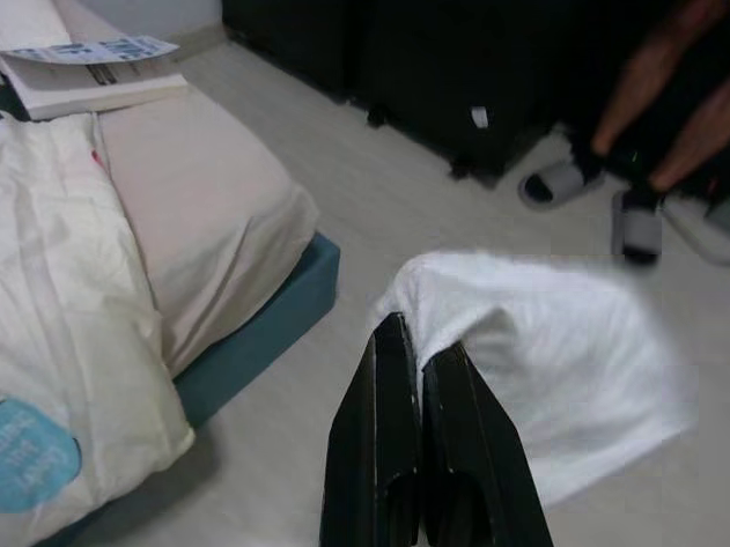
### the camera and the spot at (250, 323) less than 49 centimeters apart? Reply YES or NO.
NO.

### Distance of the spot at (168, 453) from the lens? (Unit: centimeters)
54.1 centimeters.

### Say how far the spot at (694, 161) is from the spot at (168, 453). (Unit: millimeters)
1168 millimeters.

